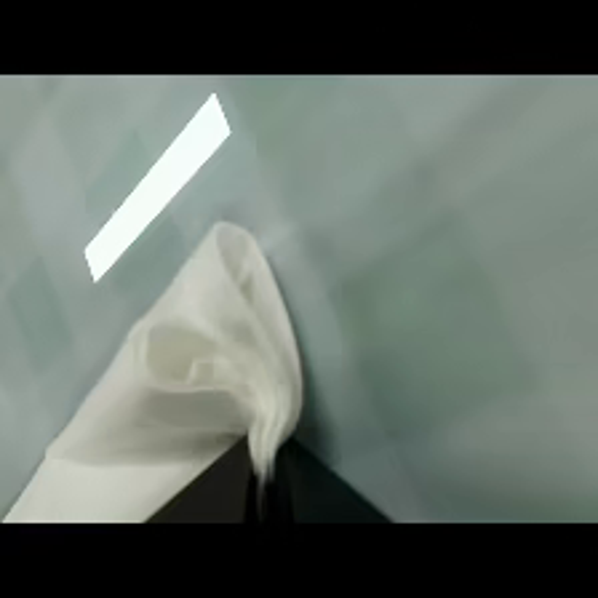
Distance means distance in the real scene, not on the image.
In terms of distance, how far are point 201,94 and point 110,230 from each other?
0.201 ft

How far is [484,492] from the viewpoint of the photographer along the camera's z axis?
126 mm

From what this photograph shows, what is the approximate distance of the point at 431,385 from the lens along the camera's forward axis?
0.432 ft

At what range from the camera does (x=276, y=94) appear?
15.1cm

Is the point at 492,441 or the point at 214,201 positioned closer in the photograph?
the point at 492,441

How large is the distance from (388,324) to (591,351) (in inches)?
1.63

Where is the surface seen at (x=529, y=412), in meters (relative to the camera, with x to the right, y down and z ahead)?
(0.052, 0.015, 0.118)

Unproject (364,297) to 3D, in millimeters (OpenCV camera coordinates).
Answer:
(24, -8, 141)

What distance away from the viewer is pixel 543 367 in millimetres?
115

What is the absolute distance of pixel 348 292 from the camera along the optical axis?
144mm

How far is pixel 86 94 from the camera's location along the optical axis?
0.683 ft

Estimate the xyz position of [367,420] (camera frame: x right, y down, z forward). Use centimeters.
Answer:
(2.5, 2.1, 14.4)

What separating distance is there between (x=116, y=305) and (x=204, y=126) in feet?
0.23

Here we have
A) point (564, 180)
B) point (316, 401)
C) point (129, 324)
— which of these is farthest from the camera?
point (129, 324)

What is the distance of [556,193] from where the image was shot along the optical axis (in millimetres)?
110

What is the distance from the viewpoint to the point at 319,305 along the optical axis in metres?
0.15

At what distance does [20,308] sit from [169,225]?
10.7 centimetres

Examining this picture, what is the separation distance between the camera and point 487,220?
119 mm

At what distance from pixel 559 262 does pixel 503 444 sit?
3.7 cm

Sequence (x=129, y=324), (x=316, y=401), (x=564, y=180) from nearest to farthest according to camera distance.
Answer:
(x=564, y=180) < (x=316, y=401) < (x=129, y=324)

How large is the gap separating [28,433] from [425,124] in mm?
217

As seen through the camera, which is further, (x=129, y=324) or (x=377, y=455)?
(x=129, y=324)

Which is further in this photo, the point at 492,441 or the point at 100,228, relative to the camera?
the point at 100,228
